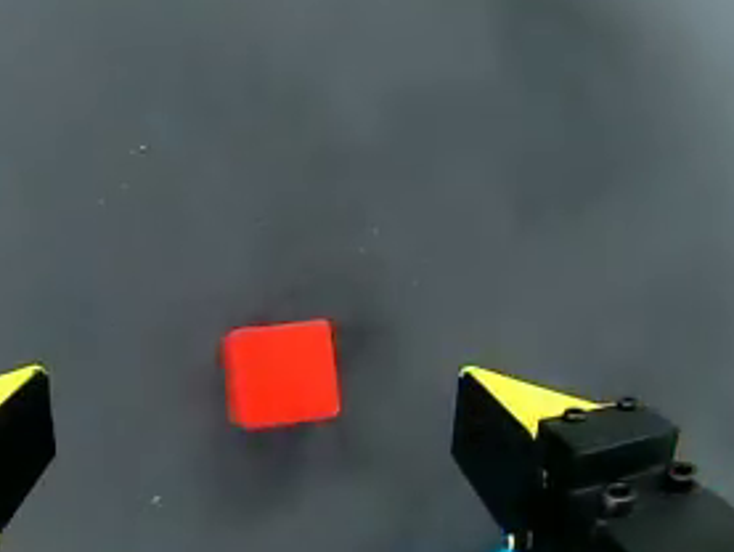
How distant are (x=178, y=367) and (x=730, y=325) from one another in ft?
0.983

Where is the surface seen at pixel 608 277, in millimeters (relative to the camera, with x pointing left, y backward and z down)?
(-118, -256, 4)

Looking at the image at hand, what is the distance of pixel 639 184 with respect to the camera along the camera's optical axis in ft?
0.904

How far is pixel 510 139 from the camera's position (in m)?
0.250

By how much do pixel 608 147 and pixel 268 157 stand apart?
0.179 metres

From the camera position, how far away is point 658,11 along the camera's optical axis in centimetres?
31.9

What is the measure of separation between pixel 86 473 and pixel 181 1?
19.3 cm

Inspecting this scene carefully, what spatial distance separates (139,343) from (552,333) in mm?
169

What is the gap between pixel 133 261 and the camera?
0.610 ft

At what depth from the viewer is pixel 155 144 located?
195mm

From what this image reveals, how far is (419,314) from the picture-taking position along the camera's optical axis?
21.9cm

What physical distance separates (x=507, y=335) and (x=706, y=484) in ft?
0.564

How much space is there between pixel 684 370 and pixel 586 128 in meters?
0.139

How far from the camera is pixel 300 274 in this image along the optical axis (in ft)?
0.676

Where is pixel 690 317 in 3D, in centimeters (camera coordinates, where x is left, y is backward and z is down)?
(-17.9, -27.3, 3.0)

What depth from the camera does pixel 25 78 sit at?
180 mm

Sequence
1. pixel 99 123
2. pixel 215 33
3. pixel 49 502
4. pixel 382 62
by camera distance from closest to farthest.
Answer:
pixel 49 502, pixel 99 123, pixel 215 33, pixel 382 62

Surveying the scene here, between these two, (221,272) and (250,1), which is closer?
(221,272)

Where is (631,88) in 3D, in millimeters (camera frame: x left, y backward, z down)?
(-159, -289, -100)

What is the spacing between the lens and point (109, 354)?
0.178 m

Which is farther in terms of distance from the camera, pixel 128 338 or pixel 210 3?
pixel 210 3

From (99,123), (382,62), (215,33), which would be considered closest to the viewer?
(99,123)

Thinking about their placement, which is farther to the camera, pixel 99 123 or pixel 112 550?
pixel 99 123
